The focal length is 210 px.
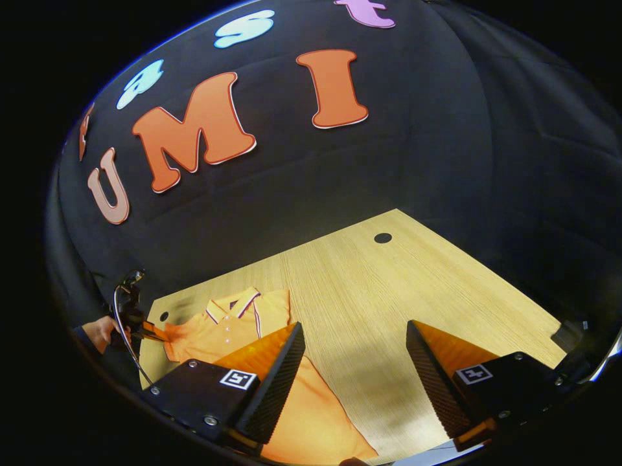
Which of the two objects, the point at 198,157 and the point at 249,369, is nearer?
the point at 249,369

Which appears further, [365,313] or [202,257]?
[202,257]

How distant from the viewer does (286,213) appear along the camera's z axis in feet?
2.095

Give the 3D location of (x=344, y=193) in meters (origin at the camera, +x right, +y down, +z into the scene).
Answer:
(0.102, -0.143, 0.638)

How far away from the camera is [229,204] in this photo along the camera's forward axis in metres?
0.584

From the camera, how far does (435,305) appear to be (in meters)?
0.324

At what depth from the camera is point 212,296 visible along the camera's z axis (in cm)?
59.2

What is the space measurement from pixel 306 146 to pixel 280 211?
0.231 meters

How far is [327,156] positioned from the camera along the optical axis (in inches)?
21.87

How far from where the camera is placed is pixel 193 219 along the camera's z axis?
0.582 m

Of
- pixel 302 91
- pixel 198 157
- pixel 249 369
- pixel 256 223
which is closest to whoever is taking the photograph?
pixel 249 369

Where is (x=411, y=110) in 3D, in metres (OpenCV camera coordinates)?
(0.290, -0.445, 0.492)

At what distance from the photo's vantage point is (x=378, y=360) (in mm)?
274

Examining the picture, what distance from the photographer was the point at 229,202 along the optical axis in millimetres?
581

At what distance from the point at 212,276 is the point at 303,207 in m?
0.453

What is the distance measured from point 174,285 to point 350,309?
0.730 meters

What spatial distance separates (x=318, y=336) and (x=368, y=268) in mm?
226

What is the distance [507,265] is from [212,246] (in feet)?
3.632

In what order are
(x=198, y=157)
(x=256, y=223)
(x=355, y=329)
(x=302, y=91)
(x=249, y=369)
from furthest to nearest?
(x=256, y=223)
(x=198, y=157)
(x=302, y=91)
(x=355, y=329)
(x=249, y=369)

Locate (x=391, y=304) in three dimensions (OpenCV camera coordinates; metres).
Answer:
(0.157, 0.164, 0.372)

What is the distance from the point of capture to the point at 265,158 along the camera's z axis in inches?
20.86

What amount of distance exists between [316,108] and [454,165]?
1.547ft

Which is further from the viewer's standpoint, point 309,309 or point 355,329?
point 309,309
